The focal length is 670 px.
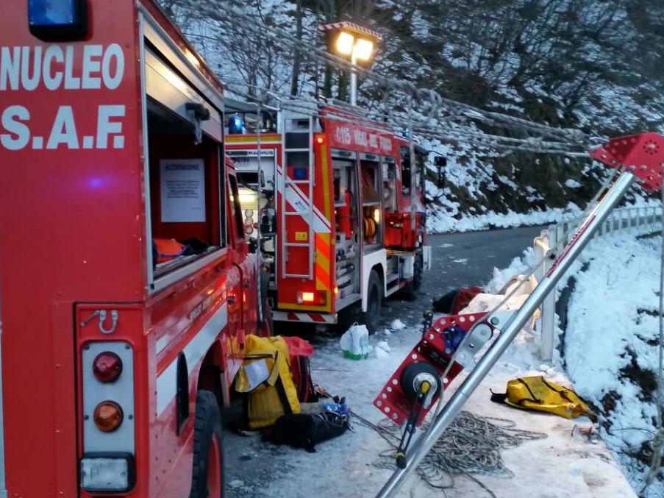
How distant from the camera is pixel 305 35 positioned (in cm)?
2340

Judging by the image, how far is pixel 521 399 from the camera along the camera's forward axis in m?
6.41

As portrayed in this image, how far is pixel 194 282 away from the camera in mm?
3428

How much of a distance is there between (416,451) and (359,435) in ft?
7.37

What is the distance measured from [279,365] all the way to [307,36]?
20026 mm

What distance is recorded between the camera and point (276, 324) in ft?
31.1

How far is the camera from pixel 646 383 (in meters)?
10.1

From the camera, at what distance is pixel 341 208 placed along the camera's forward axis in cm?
875

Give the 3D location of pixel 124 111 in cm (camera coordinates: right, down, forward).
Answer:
(-73, -48, 232)

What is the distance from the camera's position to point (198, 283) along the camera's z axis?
140 inches

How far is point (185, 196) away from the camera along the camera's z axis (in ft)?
15.6

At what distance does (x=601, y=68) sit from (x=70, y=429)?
32.8 m

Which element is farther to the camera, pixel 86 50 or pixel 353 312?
pixel 353 312

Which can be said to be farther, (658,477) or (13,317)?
(658,477)

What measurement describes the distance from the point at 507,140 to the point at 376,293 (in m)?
4.79

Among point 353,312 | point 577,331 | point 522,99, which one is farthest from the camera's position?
point 522,99

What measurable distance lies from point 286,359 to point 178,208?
1626mm

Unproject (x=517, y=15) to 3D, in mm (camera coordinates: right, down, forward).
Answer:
(9391, -11879, 34708)

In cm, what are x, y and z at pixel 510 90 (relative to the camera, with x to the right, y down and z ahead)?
(951, -844, 3646)

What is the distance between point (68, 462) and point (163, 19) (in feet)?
5.86

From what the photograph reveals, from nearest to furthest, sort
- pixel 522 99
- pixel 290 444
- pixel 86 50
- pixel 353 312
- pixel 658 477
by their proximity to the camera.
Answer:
pixel 86 50, pixel 290 444, pixel 658 477, pixel 353 312, pixel 522 99

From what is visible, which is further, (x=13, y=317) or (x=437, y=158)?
(x=437, y=158)

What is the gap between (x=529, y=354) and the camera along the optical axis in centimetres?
801
